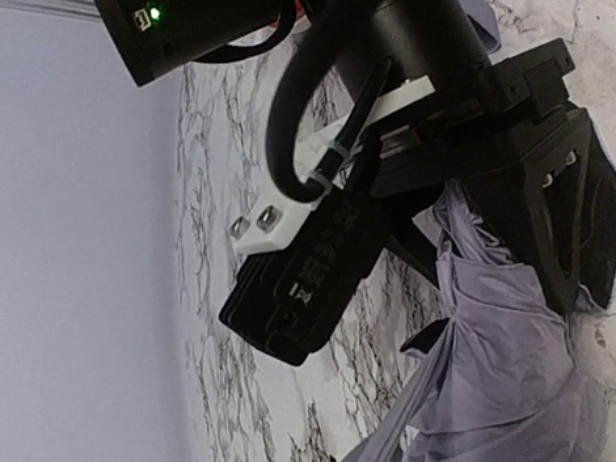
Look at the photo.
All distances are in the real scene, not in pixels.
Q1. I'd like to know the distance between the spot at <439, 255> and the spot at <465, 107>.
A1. about 6 centimetres

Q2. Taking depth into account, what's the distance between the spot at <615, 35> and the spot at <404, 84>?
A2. about 13 centimetres

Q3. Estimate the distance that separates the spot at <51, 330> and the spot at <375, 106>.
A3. about 59 centimetres

